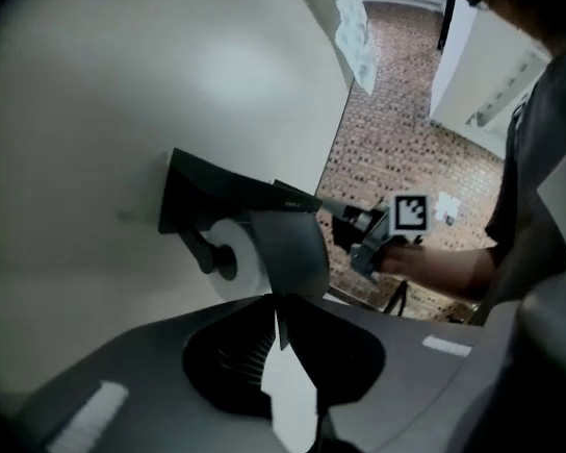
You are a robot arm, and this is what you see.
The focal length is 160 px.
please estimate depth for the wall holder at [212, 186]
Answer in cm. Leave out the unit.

9.2

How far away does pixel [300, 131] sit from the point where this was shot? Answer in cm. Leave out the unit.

28.6

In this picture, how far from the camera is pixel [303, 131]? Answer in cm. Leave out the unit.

29.4

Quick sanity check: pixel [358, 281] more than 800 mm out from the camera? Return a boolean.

True

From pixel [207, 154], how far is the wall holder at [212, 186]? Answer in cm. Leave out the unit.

10.7

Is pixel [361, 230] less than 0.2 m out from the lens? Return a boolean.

False

